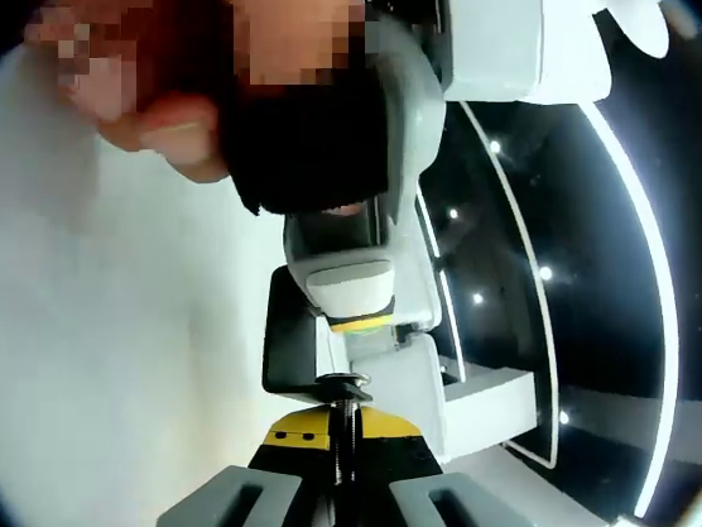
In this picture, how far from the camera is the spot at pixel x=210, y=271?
Roughly 11.8 centimeters.
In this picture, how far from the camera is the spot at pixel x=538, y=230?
Roughly 246.9 centimeters.
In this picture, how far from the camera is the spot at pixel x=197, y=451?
Roughly 6.7 centimeters.
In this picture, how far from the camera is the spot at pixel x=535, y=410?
Roughly 226.2 centimeters.
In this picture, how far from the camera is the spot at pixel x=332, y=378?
Roughly 10.2 centimeters.
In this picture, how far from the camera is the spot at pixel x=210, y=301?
Roughly 11.2 centimeters.
